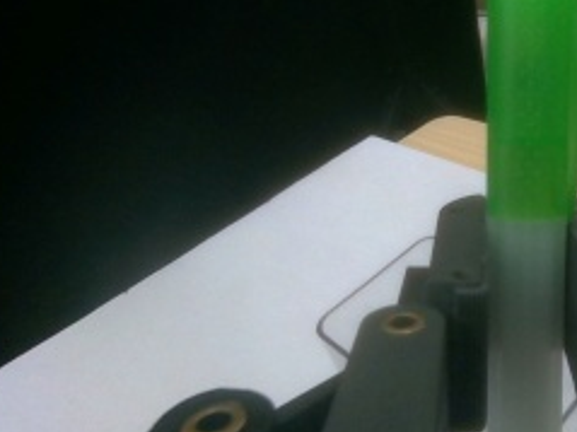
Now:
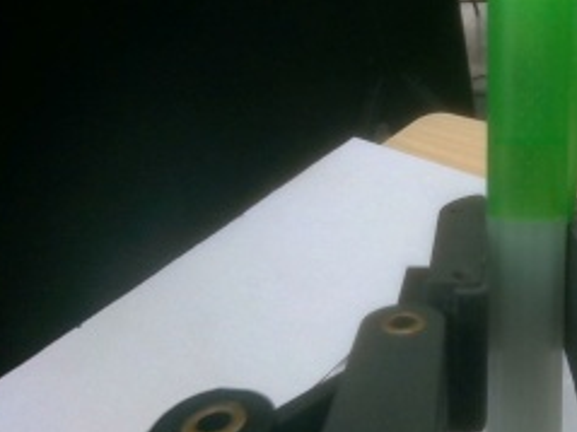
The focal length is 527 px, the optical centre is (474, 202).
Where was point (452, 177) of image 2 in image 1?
[461, 173]
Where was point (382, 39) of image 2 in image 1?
[402, 49]
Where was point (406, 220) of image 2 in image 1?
[418, 210]
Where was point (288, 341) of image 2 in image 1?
[311, 309]
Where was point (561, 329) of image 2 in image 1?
on the gripper
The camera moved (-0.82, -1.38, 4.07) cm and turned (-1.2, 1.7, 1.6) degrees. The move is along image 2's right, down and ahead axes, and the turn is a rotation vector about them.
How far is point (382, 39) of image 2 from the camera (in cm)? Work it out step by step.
Same point in image 1: (402, 49)
Lens distortion: small
Corrected for the turn = (402, 49) rotated by (1.2, -1.7, -1.6) degrees = (381, 39)
Disparity in x = 381 - 382 = -1 px, too small to triangulate
Estimated depth: about 120.5 cm
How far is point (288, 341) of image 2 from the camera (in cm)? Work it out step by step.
Same point in image 1: (311, 309)
Lens distortion: small
Corrected for the turn = (311, 309) rotated by (1.2, -1.7, -1.6) degrees = (297, 303)
Disparity in y = 303 - 341 = -38 px
Pixels from centre = 303 - 202 = 101 px
Depth = (focal length * move down - pixels from centre * move ahead) / disparity = (527 * (-1.38) - 101 * 4.07) / (-38) = (-727.26 - 411.07) / (-38) = -1138.33 / (-38) = 30.0 cm
